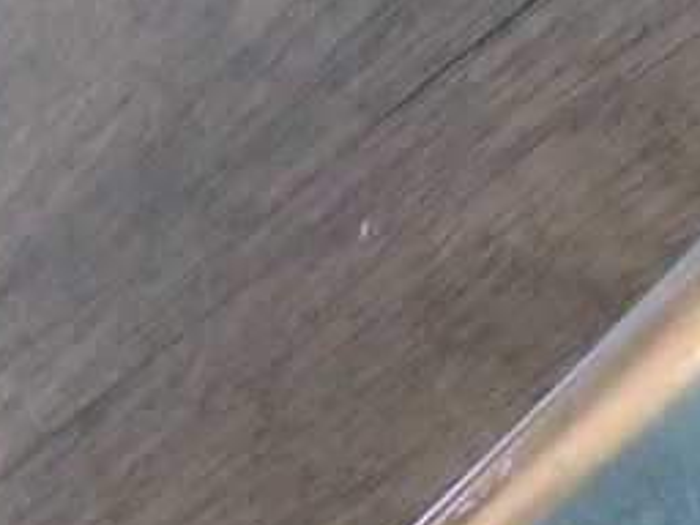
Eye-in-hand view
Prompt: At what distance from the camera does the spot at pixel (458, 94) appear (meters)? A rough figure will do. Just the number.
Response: 0.13

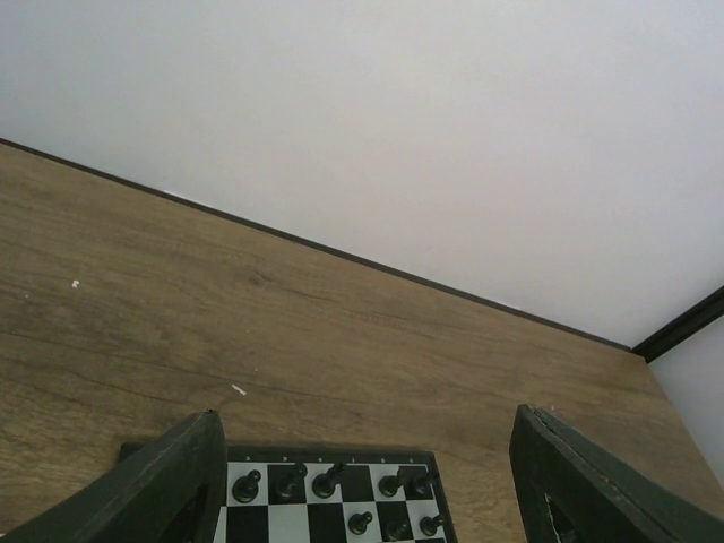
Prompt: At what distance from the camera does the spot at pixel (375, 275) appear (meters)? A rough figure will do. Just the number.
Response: 0.63

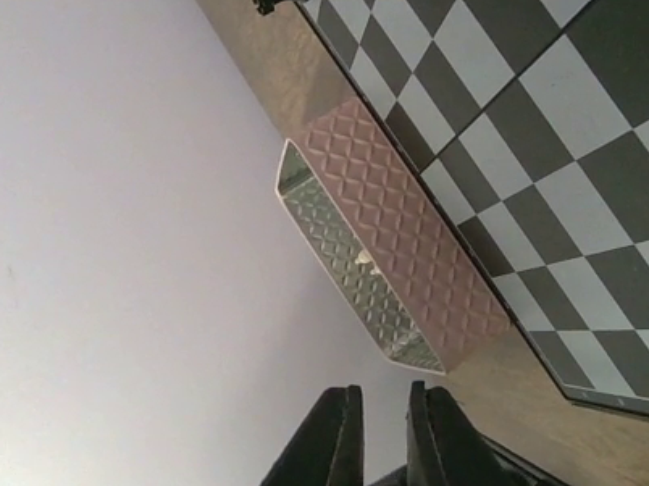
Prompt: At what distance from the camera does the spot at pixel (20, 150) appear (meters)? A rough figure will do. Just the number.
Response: 0.67

